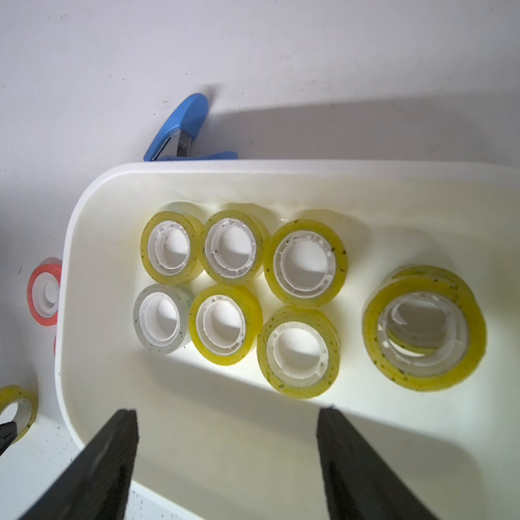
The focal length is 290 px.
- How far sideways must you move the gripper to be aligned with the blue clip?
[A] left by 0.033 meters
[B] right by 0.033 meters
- [A] left by 0.033 meters
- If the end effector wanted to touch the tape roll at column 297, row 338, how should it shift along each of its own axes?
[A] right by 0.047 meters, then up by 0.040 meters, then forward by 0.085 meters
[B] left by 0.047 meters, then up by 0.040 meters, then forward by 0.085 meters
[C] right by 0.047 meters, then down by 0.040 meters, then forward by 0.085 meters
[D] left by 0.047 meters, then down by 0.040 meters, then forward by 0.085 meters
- [C] right by 0.047 meters, then down by 0.040 meters, then forward by 0.085 meters
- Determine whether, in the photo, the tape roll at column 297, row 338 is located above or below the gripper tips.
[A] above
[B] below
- [A] above
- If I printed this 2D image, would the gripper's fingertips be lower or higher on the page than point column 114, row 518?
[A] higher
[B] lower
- [A] higher
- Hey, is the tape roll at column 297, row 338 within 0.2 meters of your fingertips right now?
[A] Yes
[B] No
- [A] Yes
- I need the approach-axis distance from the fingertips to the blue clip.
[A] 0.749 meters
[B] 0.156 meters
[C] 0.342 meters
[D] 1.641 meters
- [B] 0.156 meters
